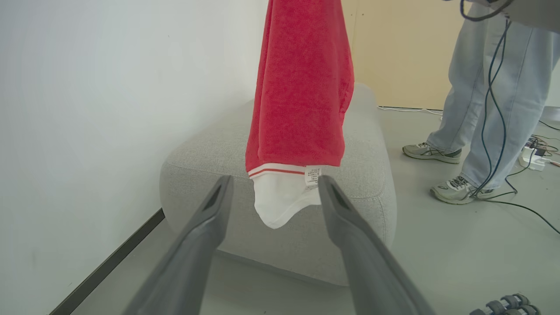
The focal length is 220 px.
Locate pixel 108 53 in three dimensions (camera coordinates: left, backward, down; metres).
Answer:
(0.423, -0.508, -0.246)

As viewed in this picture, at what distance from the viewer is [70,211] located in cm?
48.0

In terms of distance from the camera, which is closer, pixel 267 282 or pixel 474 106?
pixel 267 282

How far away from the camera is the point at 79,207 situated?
1.632 ft

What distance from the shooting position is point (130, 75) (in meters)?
0.572

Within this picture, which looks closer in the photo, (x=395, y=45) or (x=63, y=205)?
(x=63, y=205)

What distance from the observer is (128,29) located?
542 millimetres

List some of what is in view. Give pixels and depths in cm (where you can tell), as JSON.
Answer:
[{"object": "hanging garment", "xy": [302, 87]}, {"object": "seat", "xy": [205, 153], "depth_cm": 48.2}]

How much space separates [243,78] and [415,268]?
1.098 m

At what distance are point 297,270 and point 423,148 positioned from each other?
3.206ft

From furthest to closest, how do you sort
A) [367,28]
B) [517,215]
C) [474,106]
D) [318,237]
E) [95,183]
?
[367,28], [474,106], [517,215], [95,183], [318,237]

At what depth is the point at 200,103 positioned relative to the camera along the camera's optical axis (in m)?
0.870

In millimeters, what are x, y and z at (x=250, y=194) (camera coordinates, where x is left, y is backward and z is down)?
(58, -417, 80)

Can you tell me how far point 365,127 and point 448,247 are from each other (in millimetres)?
464

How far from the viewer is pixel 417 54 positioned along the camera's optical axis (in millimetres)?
1559

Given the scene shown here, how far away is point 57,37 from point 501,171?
1328mm

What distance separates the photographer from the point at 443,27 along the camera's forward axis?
1442 mm

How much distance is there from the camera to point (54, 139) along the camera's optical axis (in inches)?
17.05
